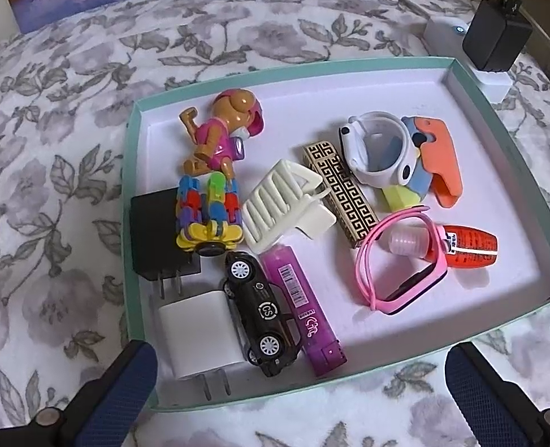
Judging by depth only, is the surface at (x=516, y=404) nearer to the viewer than the surface at (x=346, y=199)? Format: JSON -> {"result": true}
The surface at (x=319, y=181) or the surface at (x=57, y=98), farther from camera? Format: JSON -> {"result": "surface at (x=57, y=98)"}
depth of the surface at (x=410, y=212)
[cm] A rough figure will do. Format: JSON -> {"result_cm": 19}
please estimate depth for the surface at (x=487, y=69)
[cm] A rough figure will do. Format: JSON -> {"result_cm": 26}
